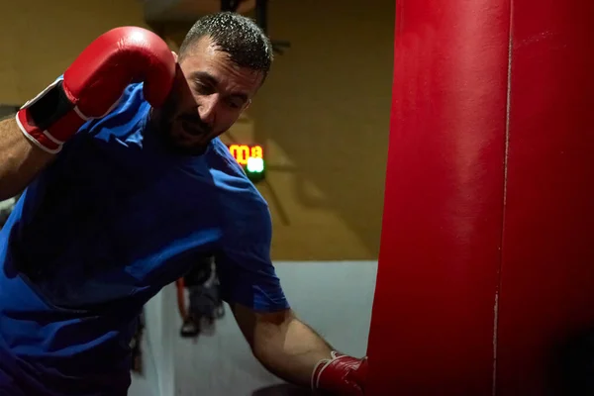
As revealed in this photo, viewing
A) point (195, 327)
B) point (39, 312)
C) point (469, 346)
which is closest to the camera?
point (469, 346)

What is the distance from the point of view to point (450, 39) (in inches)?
29.3

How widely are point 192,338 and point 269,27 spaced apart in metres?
1.46

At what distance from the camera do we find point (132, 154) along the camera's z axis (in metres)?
0.99

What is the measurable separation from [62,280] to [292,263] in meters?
1.20

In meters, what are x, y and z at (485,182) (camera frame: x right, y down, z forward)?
(0.21, -0.02, 0.72)

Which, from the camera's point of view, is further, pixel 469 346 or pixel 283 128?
pixel 283 128

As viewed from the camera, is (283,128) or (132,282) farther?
(283,128)

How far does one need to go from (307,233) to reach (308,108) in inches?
21.2

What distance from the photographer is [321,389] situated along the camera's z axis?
3.41ft

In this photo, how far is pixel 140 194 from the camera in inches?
39.3

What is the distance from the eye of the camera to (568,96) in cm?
73

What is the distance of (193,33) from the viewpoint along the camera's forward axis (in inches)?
40.8

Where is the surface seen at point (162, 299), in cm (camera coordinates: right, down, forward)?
(-40, 31, 194)

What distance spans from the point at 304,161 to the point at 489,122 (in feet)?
6.74

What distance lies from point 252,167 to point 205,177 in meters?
1.60

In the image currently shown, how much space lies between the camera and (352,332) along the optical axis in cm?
195

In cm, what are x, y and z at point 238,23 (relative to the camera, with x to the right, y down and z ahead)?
(-9, -28, 102)

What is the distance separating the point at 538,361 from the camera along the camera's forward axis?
2.37 feet

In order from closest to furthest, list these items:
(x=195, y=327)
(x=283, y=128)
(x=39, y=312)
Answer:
(x=39, y=312), (x=195, y=327), (x=283, y=128)

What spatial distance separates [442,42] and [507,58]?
8 cm

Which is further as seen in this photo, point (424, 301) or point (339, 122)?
point (339, 122)

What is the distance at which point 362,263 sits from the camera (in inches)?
86.7
